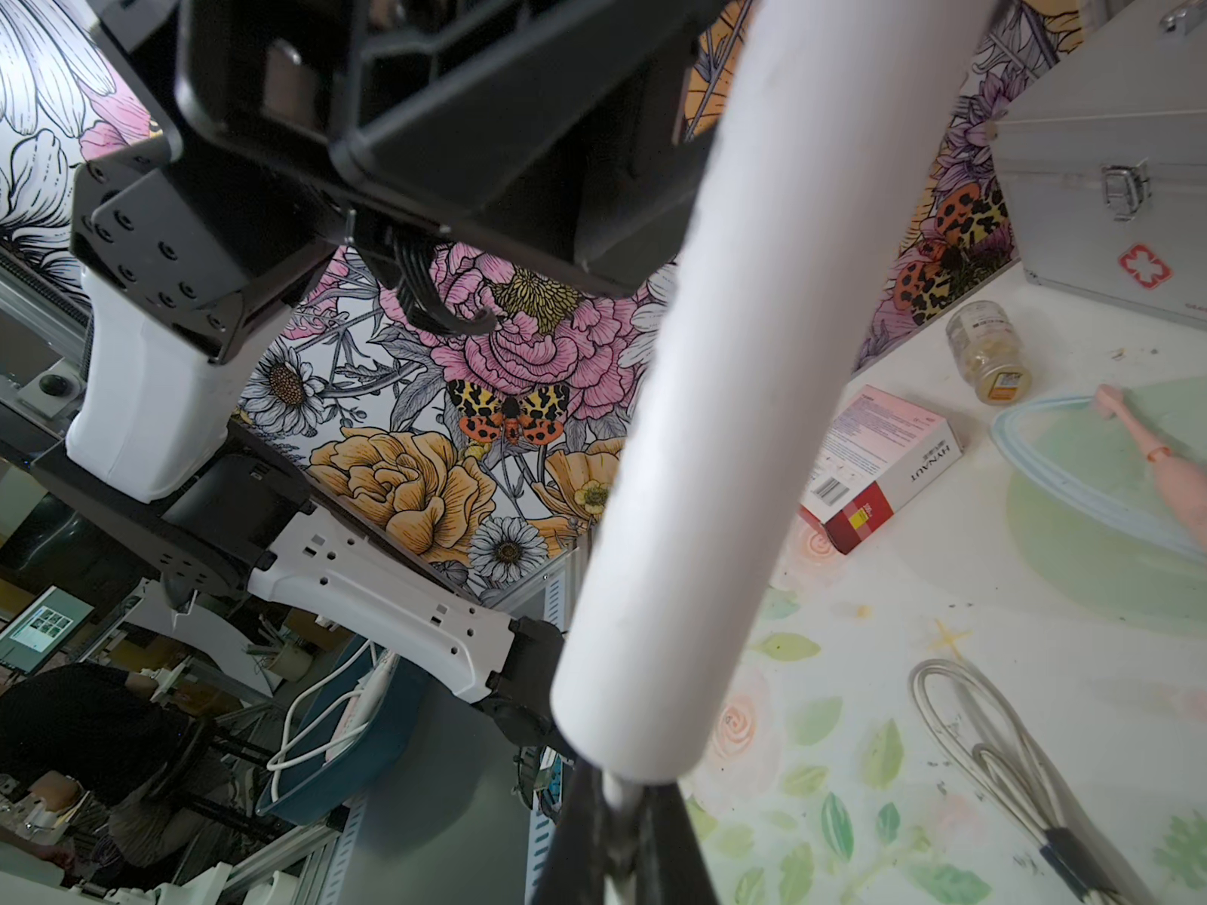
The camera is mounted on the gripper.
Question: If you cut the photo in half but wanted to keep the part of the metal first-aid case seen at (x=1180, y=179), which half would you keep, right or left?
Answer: right

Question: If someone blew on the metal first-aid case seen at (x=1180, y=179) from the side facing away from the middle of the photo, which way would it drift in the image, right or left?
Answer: left

